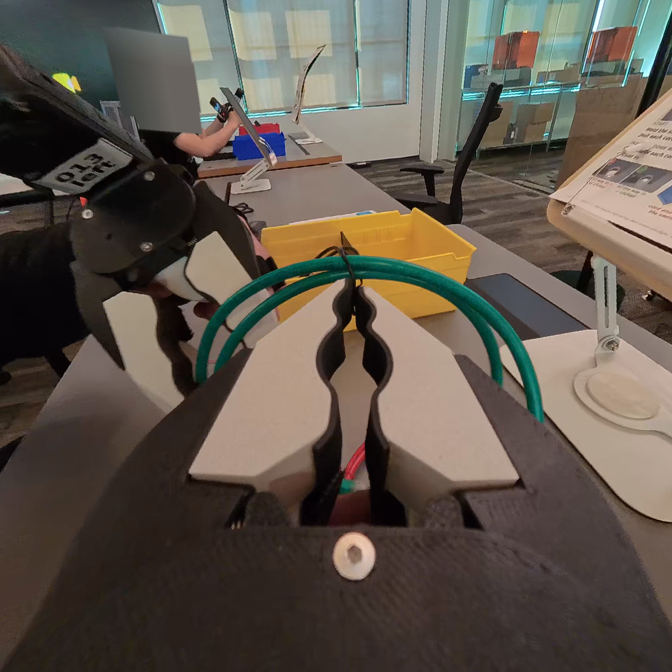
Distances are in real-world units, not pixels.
Straight-line distance, pixel (309, 416) to pixel (105, 305): 16.7 cm.
Of pixel (32, 254) and pixel (485, 413), the one sitting further away is pixel (32, 254).
The image puts pixel (309, 416) at a depth of 7.7 cm.
The distance between the lens and pixel (105, 305) is 19.1 cm.
Pixel (500, 291) is at a depth of 54.5 cm.
Measured from the camera, pixel (93, 368) is 47.9 cm away.
